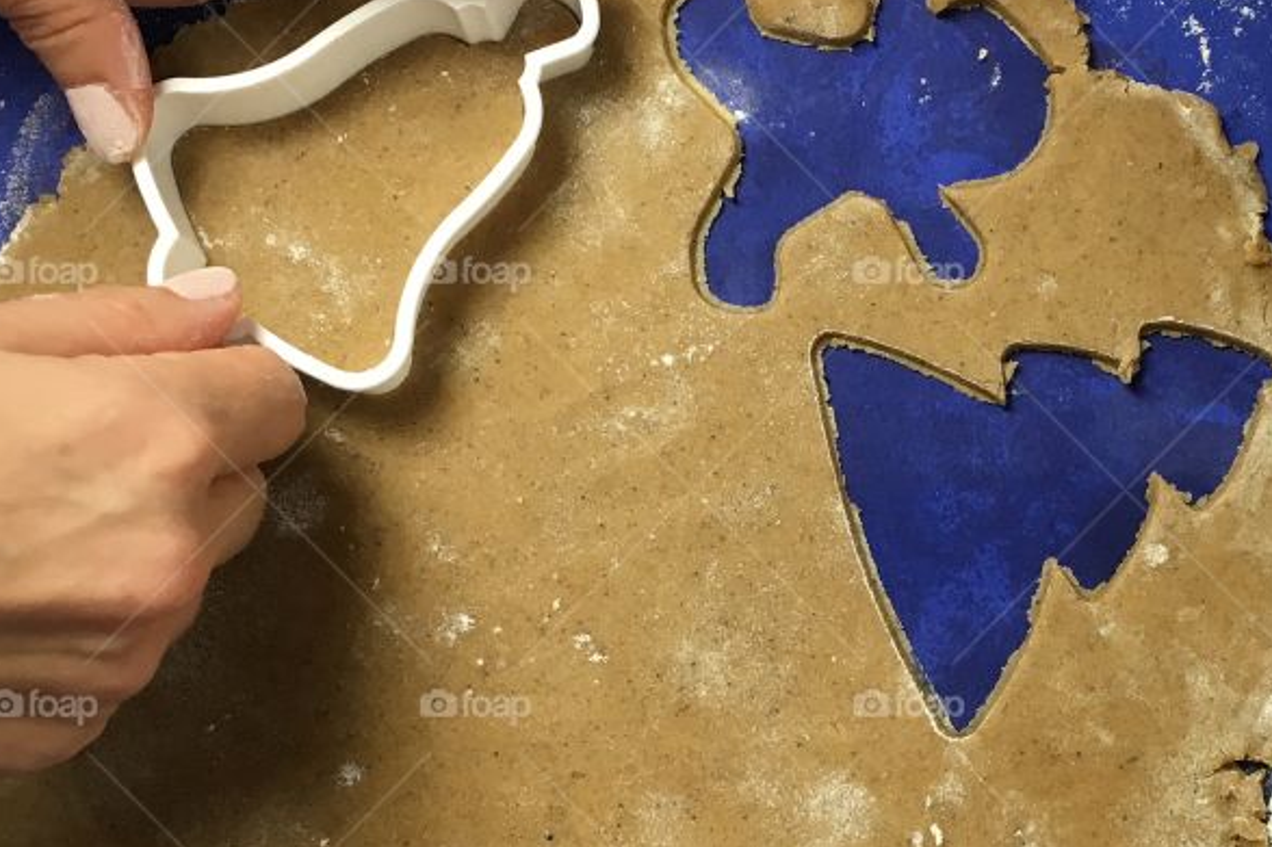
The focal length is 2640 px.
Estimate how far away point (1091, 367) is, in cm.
52.1
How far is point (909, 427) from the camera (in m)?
0.521
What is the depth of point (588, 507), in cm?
51.5
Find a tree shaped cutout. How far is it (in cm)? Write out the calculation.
Position in the image: (1017, 486)
Endpoints: (874, 562), (1255, 362)
Apparent size = √((1255 - 874)² + (562 - 362)²) = 430 px
Physical size ≈ 8.5 cm
Depth = focal length × physical size / apparent size = 2640 × 8.5 / 430 = 52.2 cm
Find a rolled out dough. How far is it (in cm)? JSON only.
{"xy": [651, 631], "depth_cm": 51.2}
